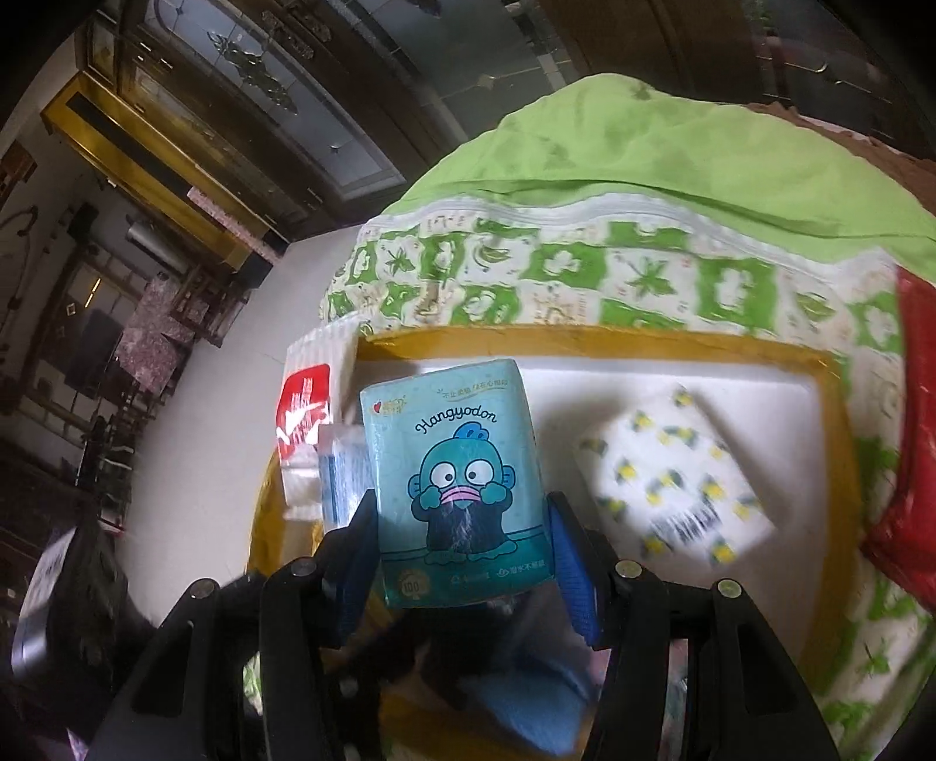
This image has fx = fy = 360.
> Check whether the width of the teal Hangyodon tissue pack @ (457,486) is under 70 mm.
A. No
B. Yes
B.
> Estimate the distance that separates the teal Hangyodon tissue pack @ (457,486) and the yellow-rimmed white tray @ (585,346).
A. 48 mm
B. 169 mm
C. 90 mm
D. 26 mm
C.
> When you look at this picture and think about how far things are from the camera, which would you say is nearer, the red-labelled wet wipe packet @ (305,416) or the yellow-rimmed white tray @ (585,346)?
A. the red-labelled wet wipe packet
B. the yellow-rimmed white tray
B.
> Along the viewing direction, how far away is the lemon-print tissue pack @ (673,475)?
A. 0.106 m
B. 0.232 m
A.
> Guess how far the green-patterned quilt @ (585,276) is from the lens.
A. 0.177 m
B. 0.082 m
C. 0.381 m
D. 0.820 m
A.
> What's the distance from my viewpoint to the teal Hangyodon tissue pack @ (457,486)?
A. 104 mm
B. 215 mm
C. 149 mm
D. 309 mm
A.
